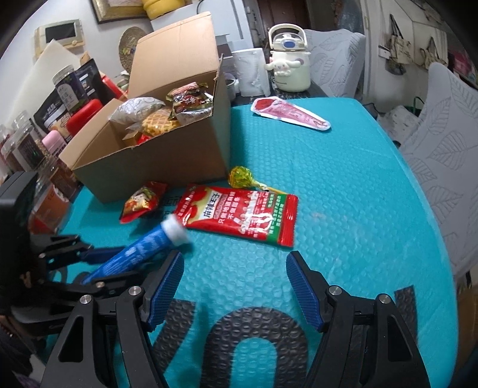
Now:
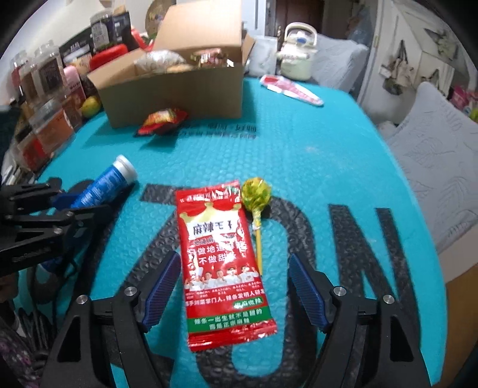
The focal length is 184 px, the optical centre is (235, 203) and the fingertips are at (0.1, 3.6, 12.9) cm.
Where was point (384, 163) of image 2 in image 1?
[407, 209]
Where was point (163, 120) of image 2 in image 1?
[140, 207]
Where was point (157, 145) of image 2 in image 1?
[144, 232]
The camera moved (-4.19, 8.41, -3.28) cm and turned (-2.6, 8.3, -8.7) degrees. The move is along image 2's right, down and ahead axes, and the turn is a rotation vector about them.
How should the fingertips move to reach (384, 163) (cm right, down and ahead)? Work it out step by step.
In image 1: (407, 209)
Lens distortion: too large to triangulate
Depth ≈ 19.7 cm
Right of the camera ≈ 21.5 cm
Down from the camera ≈ -5.8 cm
Offset = (right, down, depth) - fingertips = (21.5, -5.8, 19.7) - (0.1, 3.6, 12.9) = (21.4, -9.4, 6.8) cm
Between the fingers? no
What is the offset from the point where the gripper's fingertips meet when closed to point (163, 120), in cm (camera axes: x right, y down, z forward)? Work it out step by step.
In image 1: (140, 207)
Lens distortion: too large to triangulate
Depth ≈ 19.9 cm
Right of the camera ≈ -8.9 cm
Down from the camera ≈ -10.3 cm
Offset = (right, down, depth) - fingertips = (-8.9, -10.3, 19.9) - (0.1, 3.6, 12.9) = (-9.0, -13.9, 7.0) cm
Between the fingers? no
